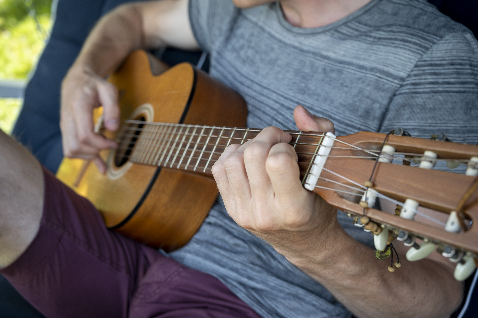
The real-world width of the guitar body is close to 11.4 inches.
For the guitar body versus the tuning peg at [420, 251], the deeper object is the guitar body.
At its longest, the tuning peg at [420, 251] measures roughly 0.9 inches.
